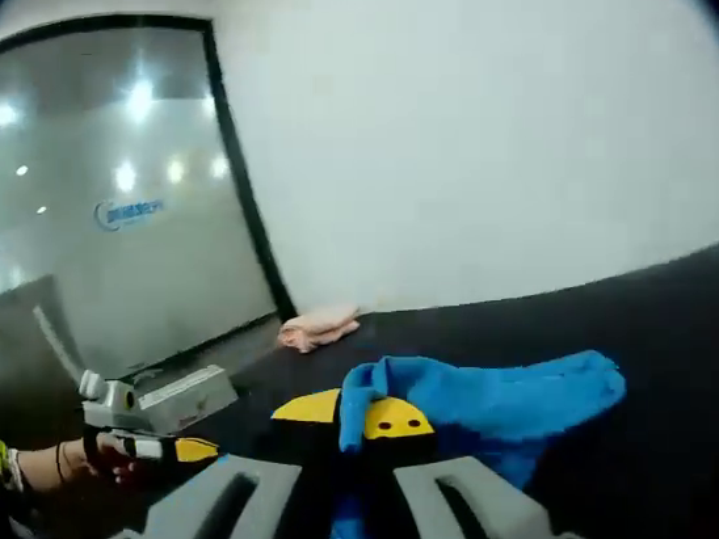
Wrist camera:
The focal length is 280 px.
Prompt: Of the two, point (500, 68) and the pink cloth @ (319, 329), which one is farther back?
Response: Probably the pink cloth @ (319, 329).

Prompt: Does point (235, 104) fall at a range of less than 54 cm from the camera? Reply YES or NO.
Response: NO

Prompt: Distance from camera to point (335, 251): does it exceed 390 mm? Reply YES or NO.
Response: YES

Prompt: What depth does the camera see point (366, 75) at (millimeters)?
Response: 546 mm or so.

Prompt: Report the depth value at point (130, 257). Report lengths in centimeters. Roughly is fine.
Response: 61 cm from the camera.

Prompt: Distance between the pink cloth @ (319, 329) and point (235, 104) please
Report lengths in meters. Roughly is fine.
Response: approx 0.92 m

